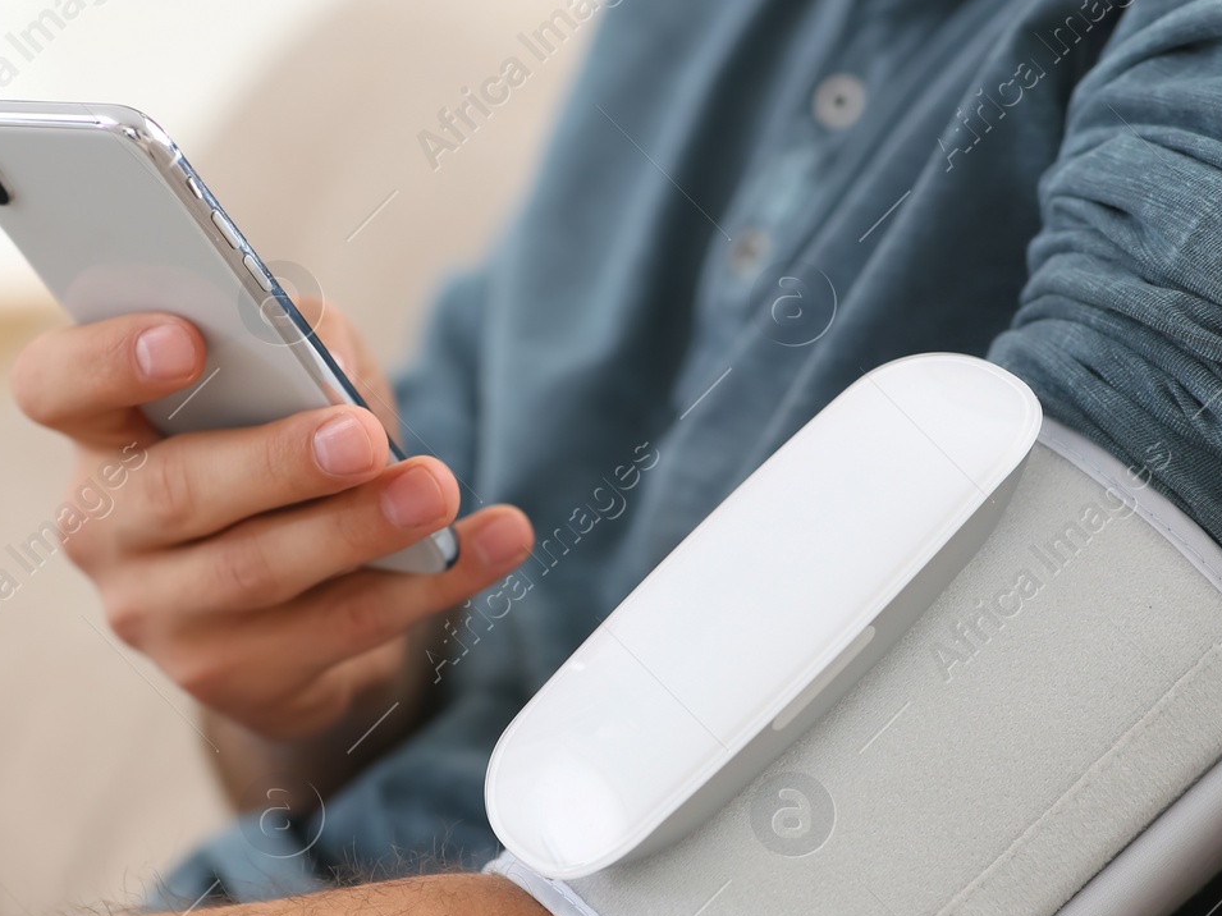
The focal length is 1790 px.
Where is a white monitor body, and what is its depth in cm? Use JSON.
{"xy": [761, 617], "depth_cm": 32.0}
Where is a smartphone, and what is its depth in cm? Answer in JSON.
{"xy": [151, 260], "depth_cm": 38.6}
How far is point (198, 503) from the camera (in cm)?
41.4
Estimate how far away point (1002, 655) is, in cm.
32.8
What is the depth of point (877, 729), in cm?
32.8
